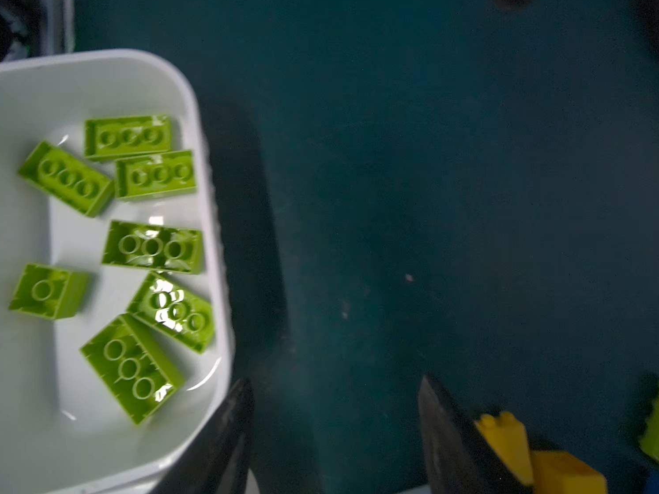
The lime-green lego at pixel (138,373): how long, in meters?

0.066 m

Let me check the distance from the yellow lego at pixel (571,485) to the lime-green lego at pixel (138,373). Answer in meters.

0.312 m

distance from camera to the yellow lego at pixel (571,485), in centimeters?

21.0 cm

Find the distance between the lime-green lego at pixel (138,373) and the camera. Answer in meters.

0.203 m

